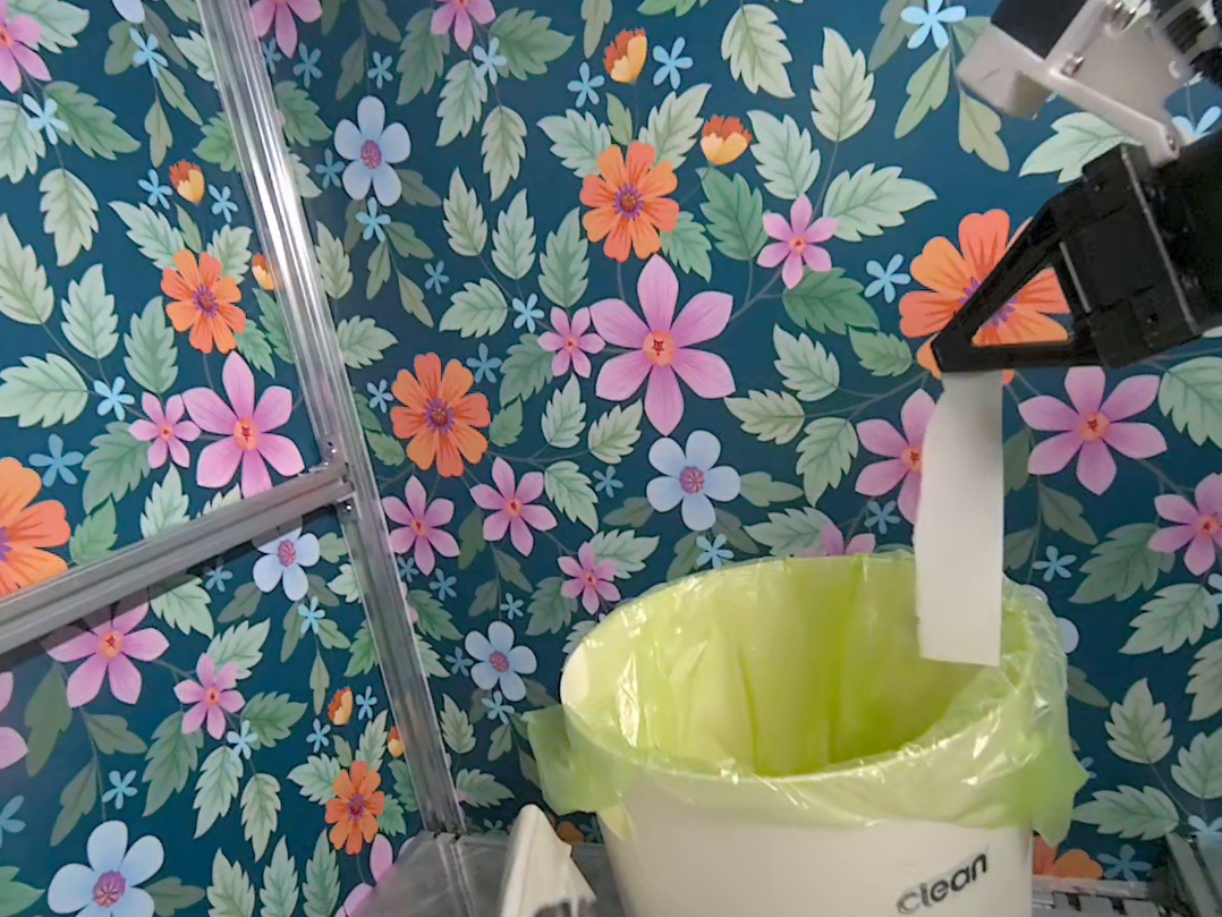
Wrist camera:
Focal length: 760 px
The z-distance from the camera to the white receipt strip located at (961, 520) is 35.2 cm.
